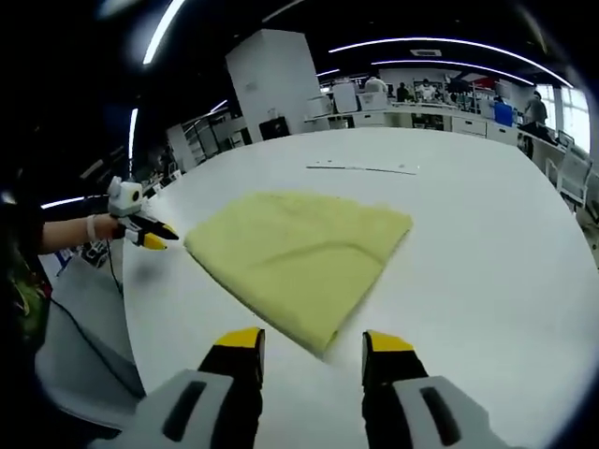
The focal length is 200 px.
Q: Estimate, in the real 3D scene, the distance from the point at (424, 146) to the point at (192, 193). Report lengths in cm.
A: approximately 89.8 centimeters
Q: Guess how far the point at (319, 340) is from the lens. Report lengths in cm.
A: approximately 15.2 centimeters
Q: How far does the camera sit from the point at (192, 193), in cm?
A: approximately 71.7 centimeters
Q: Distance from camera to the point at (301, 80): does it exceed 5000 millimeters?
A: no
